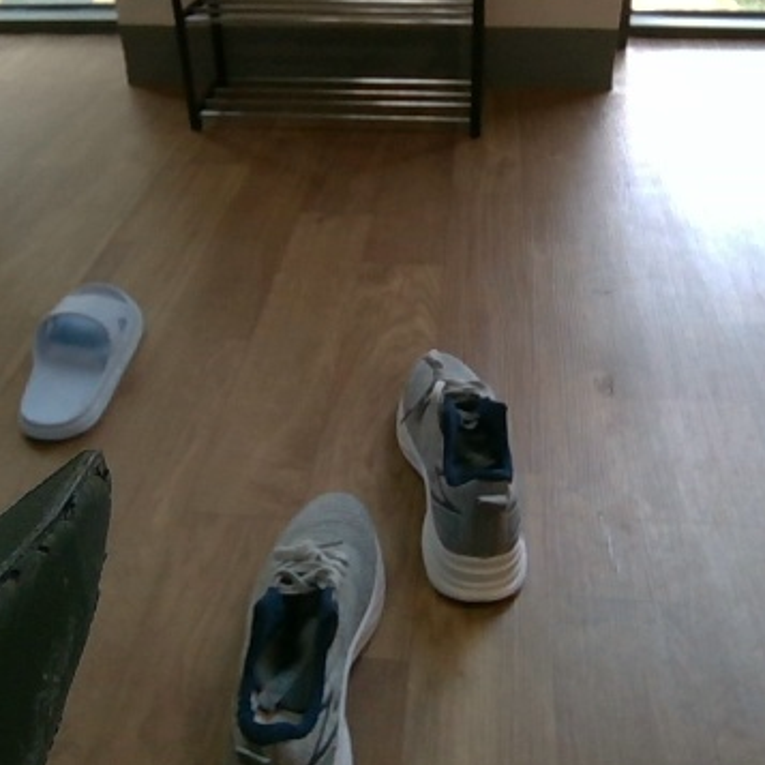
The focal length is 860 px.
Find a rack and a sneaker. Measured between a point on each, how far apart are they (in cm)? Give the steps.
Rack: pixel (226, 86), depth ≈ 164.4 cm
Sneaker: pixel (448, 418), depth ≈ 66.7 cm
Gap in the image plane ≈ 61.3 cm
Depth gap = 164.4 - 66.7 = 97.7 cm
Distance = √(gap in the image plane² + depth gap²) = √(61.3² + 97.7²) = 115.3 cm
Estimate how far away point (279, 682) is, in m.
0.508
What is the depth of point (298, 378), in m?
0.903
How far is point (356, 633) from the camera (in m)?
0.588
